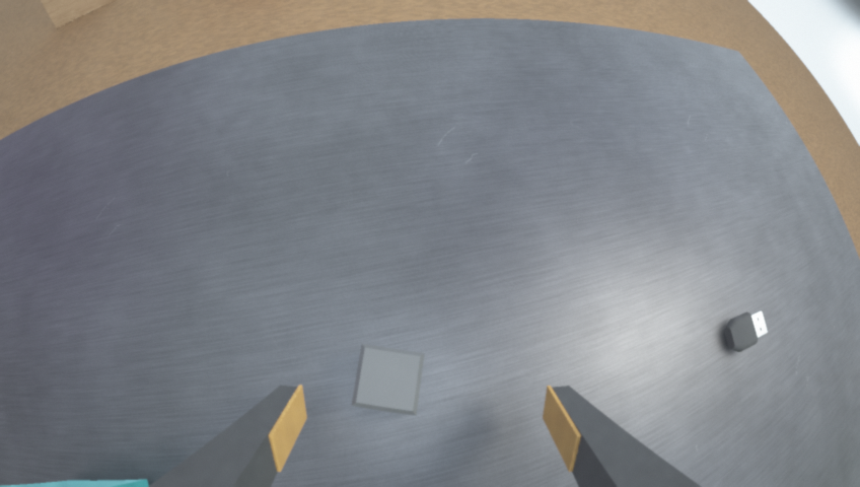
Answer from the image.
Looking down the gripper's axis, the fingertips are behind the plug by 3.1 centimeters.
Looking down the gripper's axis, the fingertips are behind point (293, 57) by 9.9 centimeters.
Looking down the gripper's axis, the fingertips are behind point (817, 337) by 3.9 centimeters.
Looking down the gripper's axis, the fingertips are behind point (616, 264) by 5.1 centimeters.
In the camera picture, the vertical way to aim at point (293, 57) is up.
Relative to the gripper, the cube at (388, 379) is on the left.
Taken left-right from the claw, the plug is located 15.3 centimeters to the right.
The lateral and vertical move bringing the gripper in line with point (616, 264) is 8.2 centimeters to the right and 3.2 centimeters up.
